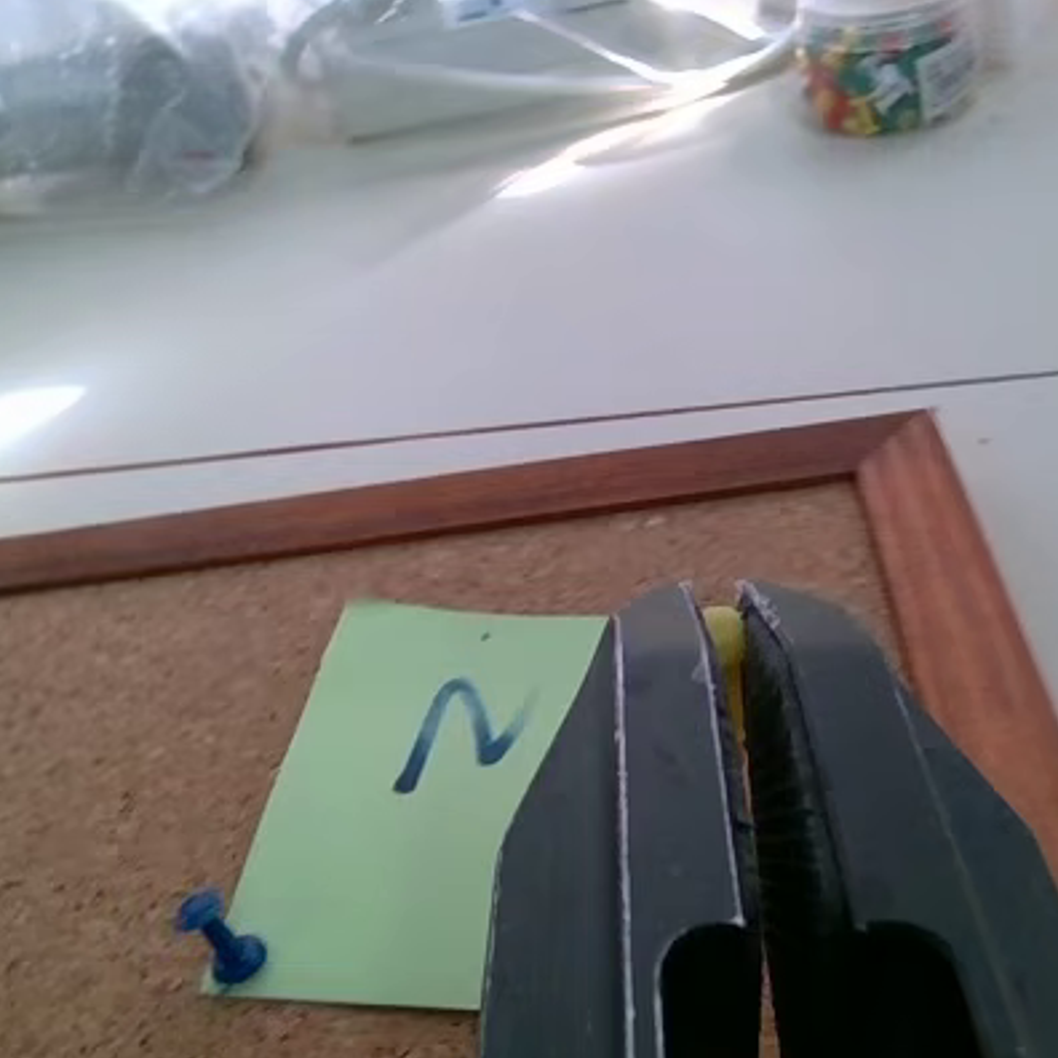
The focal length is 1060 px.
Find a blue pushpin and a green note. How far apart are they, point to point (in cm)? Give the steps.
Blue pushpin: at (239, 952), depth ≈ 14.4 cm
Green note: at (370, 872), depth ≈ 15.4 cm
Gap in the image plane ≈ 1.8 cm
Depth gap = 15.4 − 14.4 = 1.0 cm
Distance = √(gap in the image plane² + depth gap²) = √(1.8² + 1.0²) = 2.1 cm
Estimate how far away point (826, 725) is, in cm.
7.2
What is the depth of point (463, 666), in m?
0.18
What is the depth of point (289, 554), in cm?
21.6
